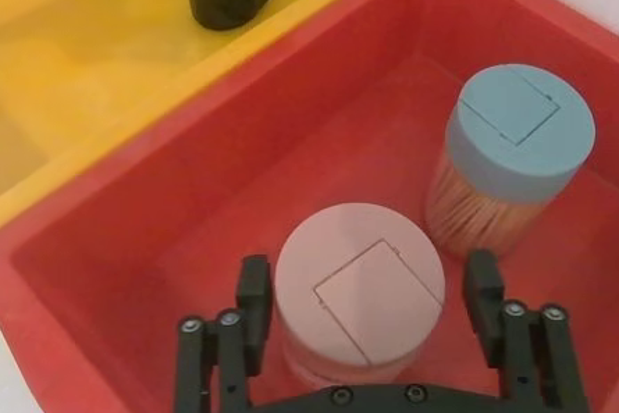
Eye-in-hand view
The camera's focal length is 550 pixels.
The pink-lidded jar — how wide is it in reality in centimetres?
=> The width across the pink-lidded jar works out to 4.9 centimetres.
Is it the red bin or the pink-lidded jar that's farther from the camera?
=> Measured from the camera, the farther of the red bin and the pink-lidded jar is the red bin.
